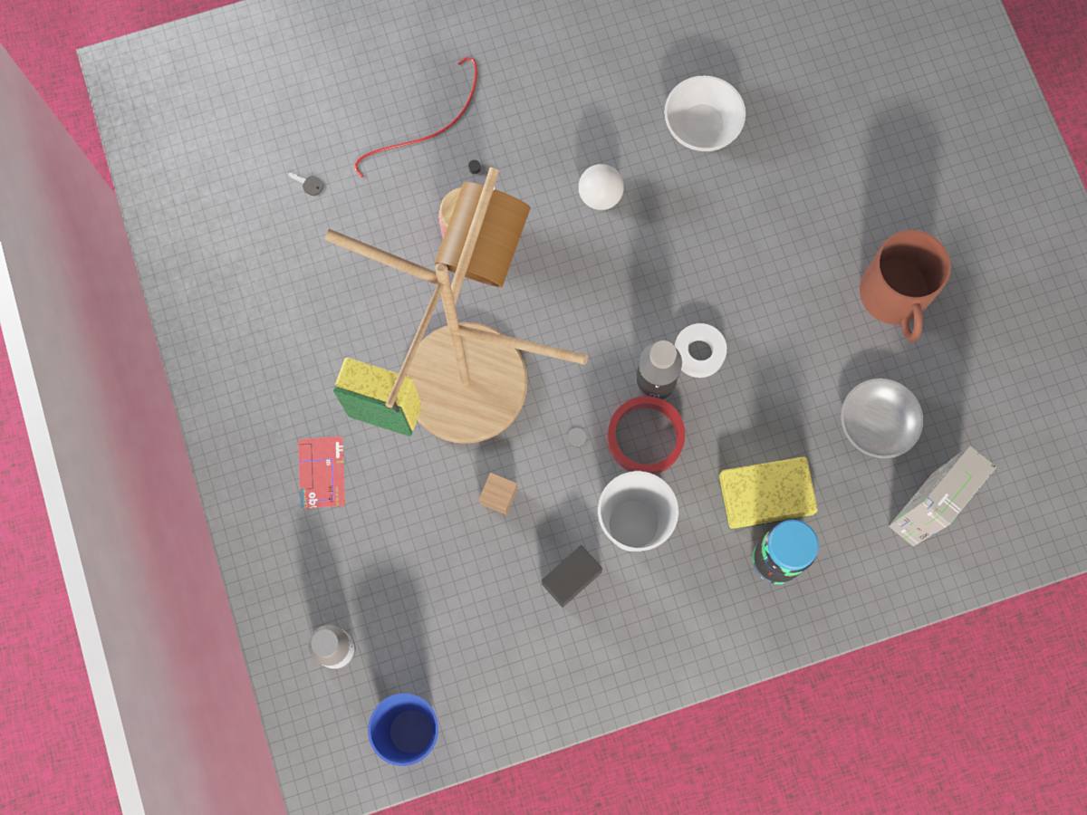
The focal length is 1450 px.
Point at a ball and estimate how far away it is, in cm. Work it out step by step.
Location: (601, 186)
Edges: (601, 164), (601, 209)
Size in the image = 209 − 164 = 45 px
Physical size ≈ 5.6 cm
Depth = focal length × physical size ÷ size in the image = 1450 × 5.6 ÷ 45 = 180.4 cm
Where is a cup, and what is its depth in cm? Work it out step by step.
Location: (403, 729)
Edges: (403, 694), (403, 765)
Size in the image = 765 − 694 = 71 px
Physical size ≈ 7.9 cm
Depth = focal length × physical size ÷ size in the image = 1450 × 7.9 ÷ 71 = 161.3 cm
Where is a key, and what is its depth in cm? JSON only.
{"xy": [310, 184], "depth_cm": 185.0}
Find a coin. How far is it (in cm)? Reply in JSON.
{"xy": [576, 436], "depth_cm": 177.1}
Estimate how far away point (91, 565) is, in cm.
149.7
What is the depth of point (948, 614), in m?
1.720
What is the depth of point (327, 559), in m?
1.738
